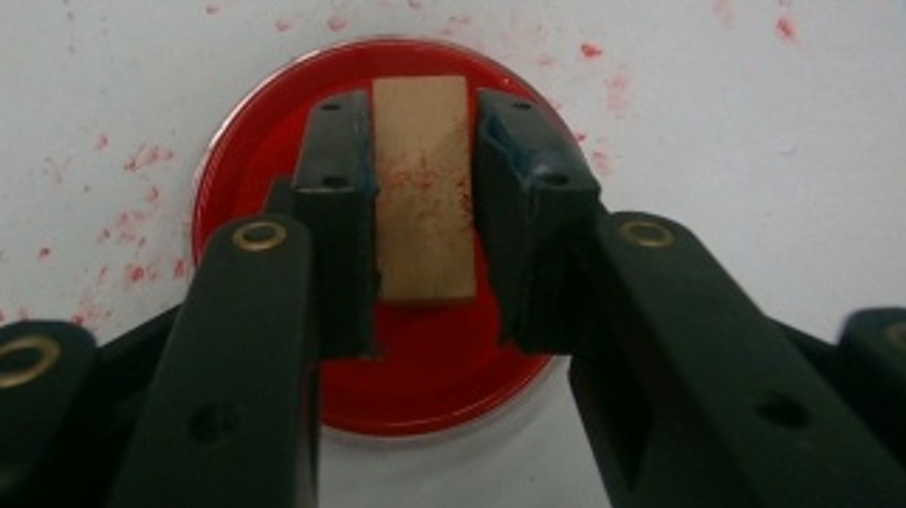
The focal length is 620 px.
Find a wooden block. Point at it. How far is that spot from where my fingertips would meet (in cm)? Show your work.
Where the fingertips would meet: at (417, 157), depth ≈ 10.8 cm
Wooden block: at (421, 105), depth ≈ 10.0 cm
Ahead = object depth - fingertip depth = 10.0 - 10.8 = -0.8 cm
Right of the fingertips ≈ 0.0 cm
Down from the fingertips ≈ -0.8 cm
Distance = √(ahead² + right² + down²) = √((-0.8)² + 0.0² + (-0.8)²) = 1.1 cm
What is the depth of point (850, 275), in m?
0.127
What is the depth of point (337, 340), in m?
0.084
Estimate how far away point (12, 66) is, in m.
0.137
